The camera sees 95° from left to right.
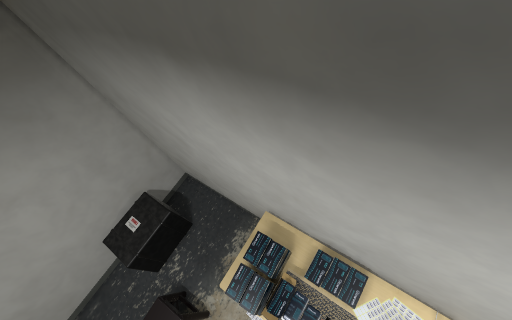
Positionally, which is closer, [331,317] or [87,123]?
[331,317]

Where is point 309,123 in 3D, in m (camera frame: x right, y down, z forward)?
(0.127, -0.086, 0.553)

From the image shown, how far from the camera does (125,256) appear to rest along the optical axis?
216.7 centimetres

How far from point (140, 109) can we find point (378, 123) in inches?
57.10

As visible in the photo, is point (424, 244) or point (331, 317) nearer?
point (424, 244)

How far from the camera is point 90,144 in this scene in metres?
1.927

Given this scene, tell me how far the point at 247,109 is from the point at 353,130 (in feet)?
1.004

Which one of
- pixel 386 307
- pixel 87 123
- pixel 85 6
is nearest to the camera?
pixel 85 6

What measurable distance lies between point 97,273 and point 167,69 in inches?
106.49

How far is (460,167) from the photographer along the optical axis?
0.404 meters

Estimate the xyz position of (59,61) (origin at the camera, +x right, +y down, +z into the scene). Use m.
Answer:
(-1.309, -0.656, 1.558)

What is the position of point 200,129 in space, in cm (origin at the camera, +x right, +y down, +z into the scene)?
(-26.0, -14.3, 109.7)

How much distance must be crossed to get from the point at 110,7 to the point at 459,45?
31.07 inches

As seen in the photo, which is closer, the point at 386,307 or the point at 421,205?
the point at 421,205

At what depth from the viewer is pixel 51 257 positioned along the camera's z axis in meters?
2.033

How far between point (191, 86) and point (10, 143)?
5.197ft

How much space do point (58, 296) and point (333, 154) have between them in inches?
116.55

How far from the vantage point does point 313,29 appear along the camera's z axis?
349mm

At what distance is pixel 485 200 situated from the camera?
433 millimetres

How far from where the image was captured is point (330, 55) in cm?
36.9

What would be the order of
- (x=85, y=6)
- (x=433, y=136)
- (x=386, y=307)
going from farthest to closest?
(x=386, y=307), (x=85, y=6), (x=433, y=136)

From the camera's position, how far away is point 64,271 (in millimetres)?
2185

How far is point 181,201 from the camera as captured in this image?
9.523 feet
